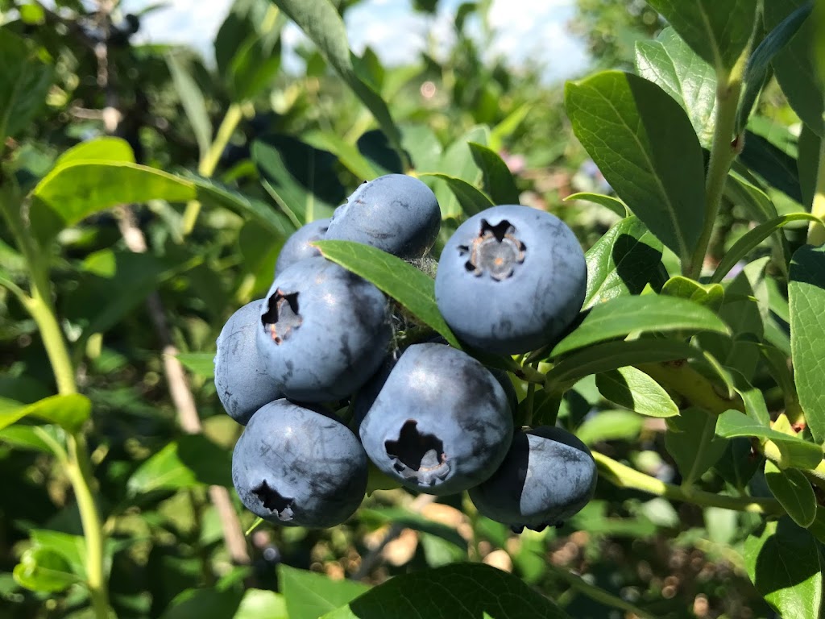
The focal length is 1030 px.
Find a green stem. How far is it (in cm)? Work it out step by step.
Location: (719, 161)
Edges: (695, 278), (744, 54)
Span in the image = √((744 - 695)² + (278 - 54)²) = 229 px
Physical span ≈ 2.7 cm
Depth = focal length · physical span / span in the image = 1030 · 2.7 / 229 = 12.1 cm
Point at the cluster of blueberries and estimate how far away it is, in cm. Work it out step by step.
Location: (406, 379)
Edges: (238, 442), (581, 303)
Span in the image = √((581 - 238)² + (442 - 303)²) = 370 px
Physical span ≈ 4.1 cm
Depth = focal length · physical span / span in the image = 1030 · 4.1 / 370 = 11.4 cm
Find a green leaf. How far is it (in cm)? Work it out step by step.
Location: (644, 151)
Edges: (594, 76), (698, 239)
Span in the image = √((698 - 594)² + (239 - 76)²) = 193 px
Physical span ≈ 2.3 cm
Depth = focal length · physical span / span in the image = 1030 · 2.3 / 193 = 12.3 cm
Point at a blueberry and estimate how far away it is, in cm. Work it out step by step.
Location: (438, 421)
Edges: (418, 490), (458, 350)
Span in the image = √((458 - 418)² + (490 - 350)²) = 146 px
Physical span ≈ 1.6 cm
Depth = focal length · physical span / span in the image = 1030 · 1.6 / 146 = 11.3 cm
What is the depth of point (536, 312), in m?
0.11
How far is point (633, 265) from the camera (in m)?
0.13
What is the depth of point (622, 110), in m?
0.12
